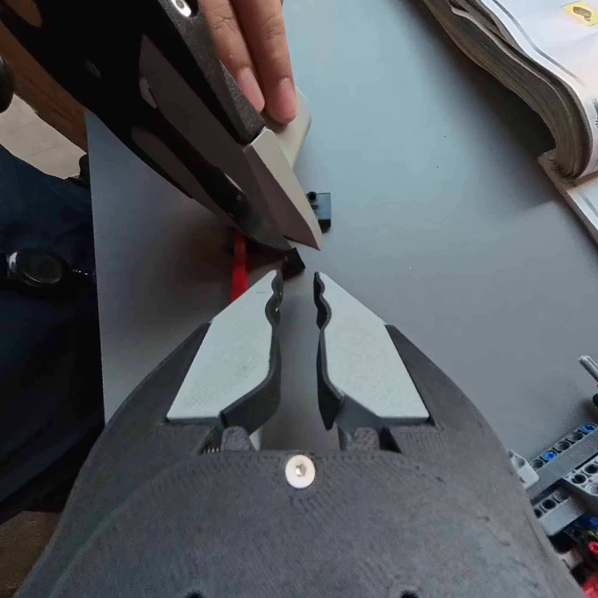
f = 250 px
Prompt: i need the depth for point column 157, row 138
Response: 0.116 meters

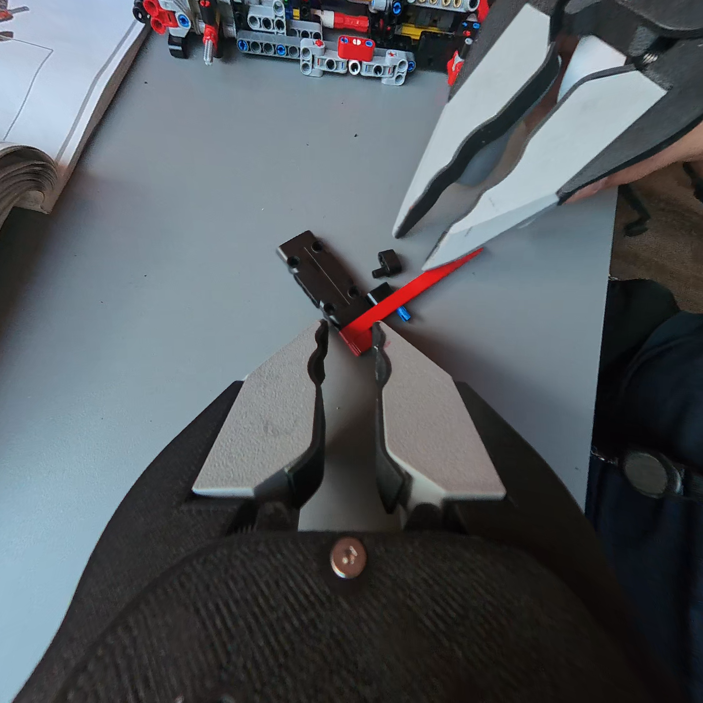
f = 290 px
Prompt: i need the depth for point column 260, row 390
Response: 0.091 meters

